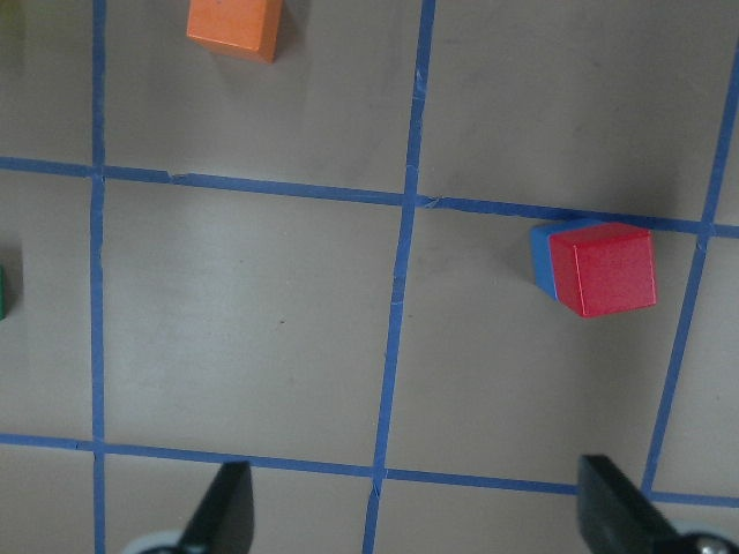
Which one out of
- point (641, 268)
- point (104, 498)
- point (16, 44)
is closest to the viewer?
point (641, 268)

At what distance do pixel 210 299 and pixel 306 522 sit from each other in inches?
8.63

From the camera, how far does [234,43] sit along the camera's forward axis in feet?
1.166

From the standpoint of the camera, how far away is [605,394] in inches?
17.95

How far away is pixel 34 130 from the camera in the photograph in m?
0.414

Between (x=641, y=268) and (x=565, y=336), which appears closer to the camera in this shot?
(x=641, y=268)

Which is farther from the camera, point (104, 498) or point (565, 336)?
point (104, 498)

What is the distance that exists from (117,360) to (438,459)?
0.943ft

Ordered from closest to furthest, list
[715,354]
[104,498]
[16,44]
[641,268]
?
1. [641,268]
2. [16,44]
3. [715,354]
4. [104,498]

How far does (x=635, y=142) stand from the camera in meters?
0.413

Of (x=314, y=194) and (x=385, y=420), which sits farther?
(x=385, y=420)

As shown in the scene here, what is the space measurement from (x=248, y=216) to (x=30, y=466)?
30.2 cm

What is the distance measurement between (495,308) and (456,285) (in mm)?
38

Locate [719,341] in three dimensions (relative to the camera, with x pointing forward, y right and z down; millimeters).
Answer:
(445, 290, 53)

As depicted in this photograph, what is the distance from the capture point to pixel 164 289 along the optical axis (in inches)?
17.31

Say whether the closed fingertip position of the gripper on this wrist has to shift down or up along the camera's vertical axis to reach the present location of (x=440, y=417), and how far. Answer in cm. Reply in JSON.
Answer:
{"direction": "down", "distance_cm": 6.3}

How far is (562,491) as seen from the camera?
1.556 ft

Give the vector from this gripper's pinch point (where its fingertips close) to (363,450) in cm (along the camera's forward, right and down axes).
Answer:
(30.8, -1.9, 9.4)

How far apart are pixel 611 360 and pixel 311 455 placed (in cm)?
26.8

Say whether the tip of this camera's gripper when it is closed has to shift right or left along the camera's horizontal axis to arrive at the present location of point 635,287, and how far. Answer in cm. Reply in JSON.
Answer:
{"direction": "right", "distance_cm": 15.5}

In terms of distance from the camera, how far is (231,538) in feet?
0.408

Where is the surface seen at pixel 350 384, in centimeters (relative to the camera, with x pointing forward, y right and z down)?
(45.6, -1.8, 9.2)

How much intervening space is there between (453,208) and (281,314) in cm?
16.4

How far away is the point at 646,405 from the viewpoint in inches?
18.01

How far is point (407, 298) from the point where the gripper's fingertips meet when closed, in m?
0.283

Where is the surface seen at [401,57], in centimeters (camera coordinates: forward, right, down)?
(40.1, 2.2, -16.5)

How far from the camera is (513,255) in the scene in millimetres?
432
